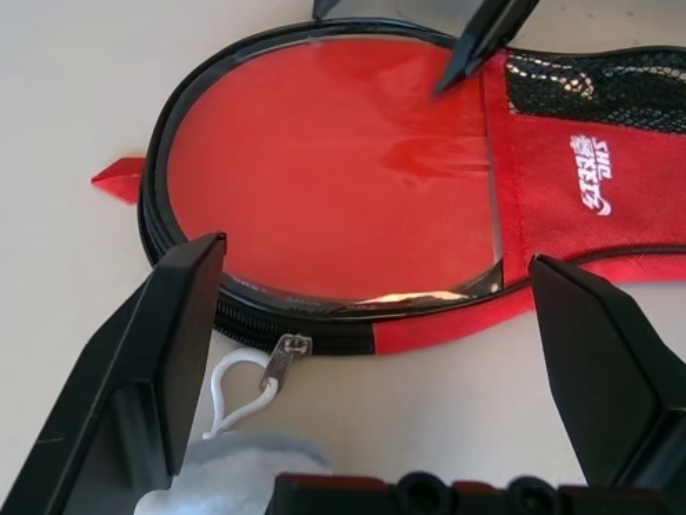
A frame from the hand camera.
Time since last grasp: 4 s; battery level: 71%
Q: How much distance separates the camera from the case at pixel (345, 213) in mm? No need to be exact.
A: 232 millimeters
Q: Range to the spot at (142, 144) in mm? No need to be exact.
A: 275 millimeters
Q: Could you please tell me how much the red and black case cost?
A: I'm sorry, but I can't tell its price from the photo.
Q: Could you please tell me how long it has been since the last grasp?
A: It has been 4 s.
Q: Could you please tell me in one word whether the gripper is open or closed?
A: Open.
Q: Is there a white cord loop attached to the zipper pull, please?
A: Yes, there is.
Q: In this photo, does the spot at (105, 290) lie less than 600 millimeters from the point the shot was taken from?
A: yep
